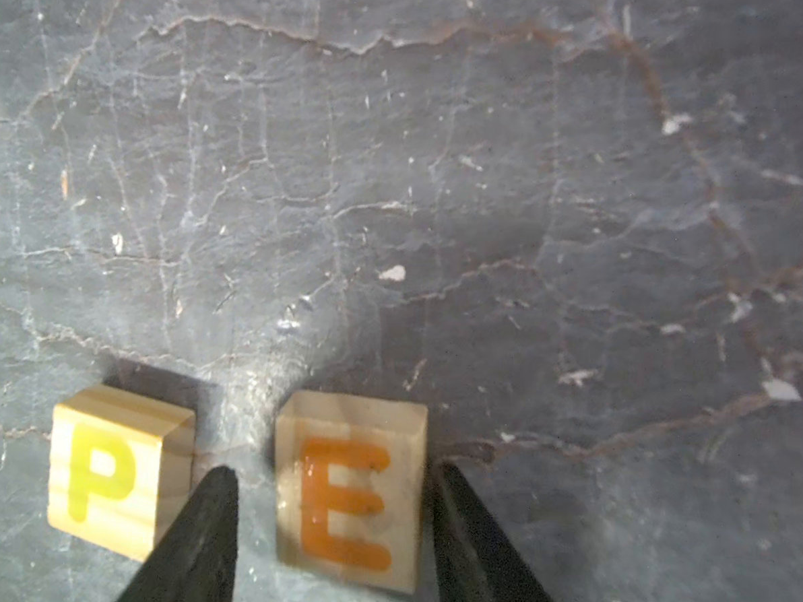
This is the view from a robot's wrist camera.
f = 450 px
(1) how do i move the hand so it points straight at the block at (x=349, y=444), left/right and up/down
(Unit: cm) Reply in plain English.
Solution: Move the gripper 0.2 centimetres to the right and 1.5 centimetres up.
